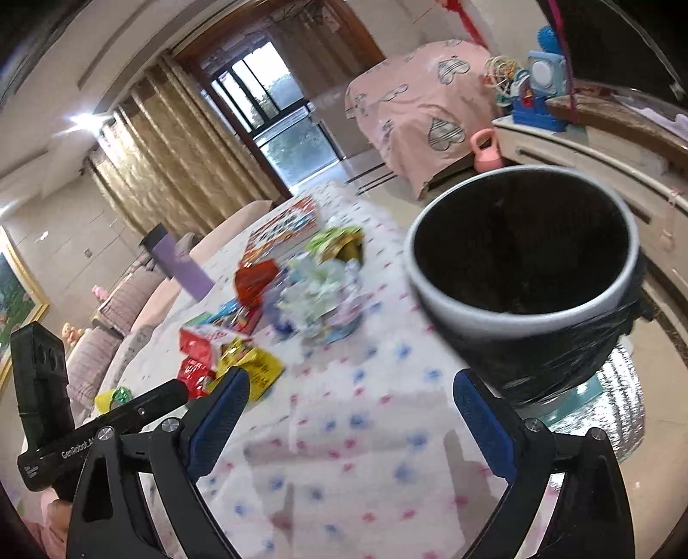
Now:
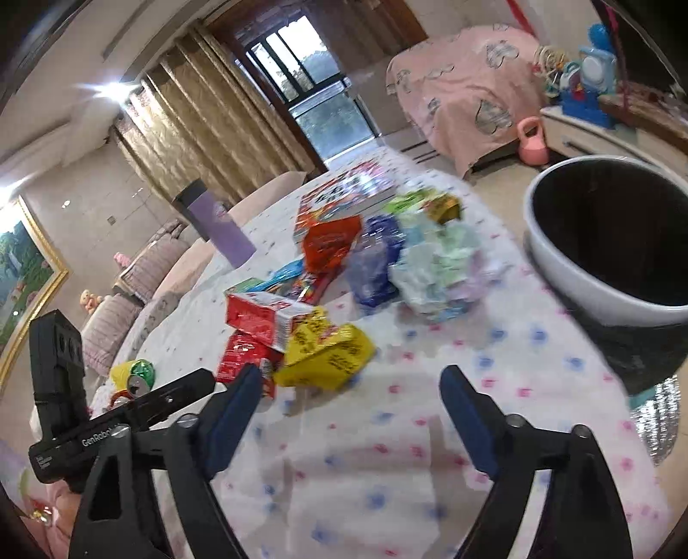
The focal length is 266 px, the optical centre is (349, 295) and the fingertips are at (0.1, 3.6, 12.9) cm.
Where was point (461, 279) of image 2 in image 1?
[331, 309]
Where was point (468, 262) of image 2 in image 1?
[335, 295]
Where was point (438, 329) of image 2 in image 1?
[328, 349]
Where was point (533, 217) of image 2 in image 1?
[412, 245]
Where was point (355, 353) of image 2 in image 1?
[266, 370]
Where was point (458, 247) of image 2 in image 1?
[329, 283]
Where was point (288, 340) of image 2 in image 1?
[219, 362]
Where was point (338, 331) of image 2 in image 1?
[247, 354]
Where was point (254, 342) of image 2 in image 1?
[199, 364]
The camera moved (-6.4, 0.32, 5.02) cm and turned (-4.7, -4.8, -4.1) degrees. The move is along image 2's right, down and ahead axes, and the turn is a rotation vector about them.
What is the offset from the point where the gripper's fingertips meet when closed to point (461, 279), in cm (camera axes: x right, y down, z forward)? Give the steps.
Match in image 1: (331, 309)
Lens distortion: small
With the camera's turn undone = (331, 309) rotated by (4.7, 4.8, 4.1) degrees = (353, 287)
Shift in x = 353 − 461 = -108 px
Pixels from centre = 353 − 349 = 4 px
Depth = (focal length × move right − pixels from centre × move ahead) / shift = (266 × (-6.4) − 4 × 5.02) / (-108) = (-1702.4 − 20.08) / (-108) = -1722.48 / (-108) = 15.9 cm
Right of the camera ≈ 7.1 cm
Down from the camera ≈ -1.0 cm
Offset = (right, down, depth) − fingertips = (7.1, -1.0, 15.9) − (0.1, 3.6, 12.9) = (7.0, -4.6, 3.0) cm
Between the fingers? no
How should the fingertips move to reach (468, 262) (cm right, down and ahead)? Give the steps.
Match in image 1: (335, 295)
Lens distortion: too large to triangulate
Depth by eye ≈ 14.6 cm
Right of the camera ≈ 7.0 cm
Down from the camera ≈ -1.9 cm
Offset = (right, down, depth) − fingertips = (7.0, -1.9, 14.6) − (0.1, 3.6, 12.9) = (6.9, -5.5, 1.7) cm
Between the fingers? no
